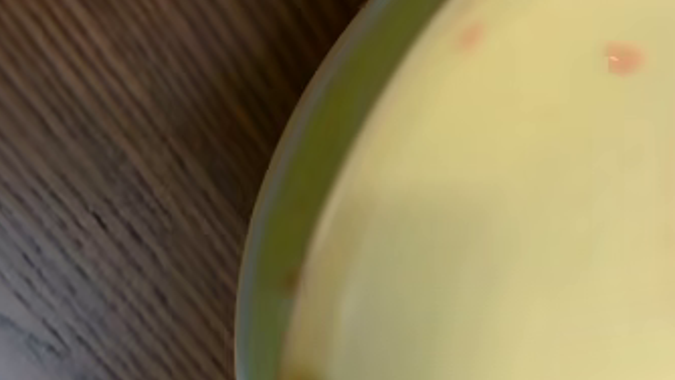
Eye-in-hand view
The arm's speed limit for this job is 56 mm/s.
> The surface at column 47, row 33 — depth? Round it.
12 centimeters
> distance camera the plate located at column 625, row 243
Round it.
14 centimeters
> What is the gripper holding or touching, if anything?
No gripper is visible in the photo, so it can't be seen holding or touching anything.
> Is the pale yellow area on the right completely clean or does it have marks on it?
It has a couple of small reddish-orange spots on it.
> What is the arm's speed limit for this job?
56 mm/s
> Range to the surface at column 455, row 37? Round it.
12 centimeters
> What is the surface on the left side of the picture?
Dark wood-grain surface
